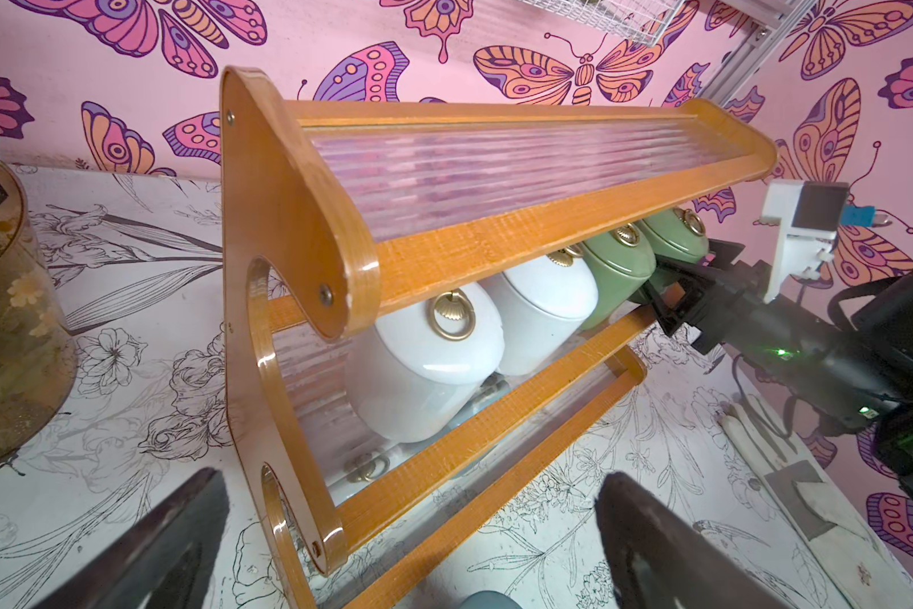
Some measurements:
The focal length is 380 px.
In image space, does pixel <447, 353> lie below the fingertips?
No.
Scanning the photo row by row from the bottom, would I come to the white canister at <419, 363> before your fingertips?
No.
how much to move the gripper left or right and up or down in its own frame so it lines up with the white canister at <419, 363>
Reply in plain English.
The in-plane displacement from the gripper axis to the white canister at <419, 363> amounts to 0.002 m right and 0.026 m down.
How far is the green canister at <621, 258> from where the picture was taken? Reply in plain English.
The depth is 0.294 m.
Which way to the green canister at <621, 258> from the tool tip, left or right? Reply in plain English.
Right for the green canister at <621, 258>.
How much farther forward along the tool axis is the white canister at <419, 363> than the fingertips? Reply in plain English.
The white canister at <419, 363> is 0.079 m ahead.
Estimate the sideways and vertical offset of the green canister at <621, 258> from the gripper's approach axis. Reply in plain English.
To center the green canister at <621, 258> on the tool axis, the gripper moves 0.159 m right and 0.035 m down.
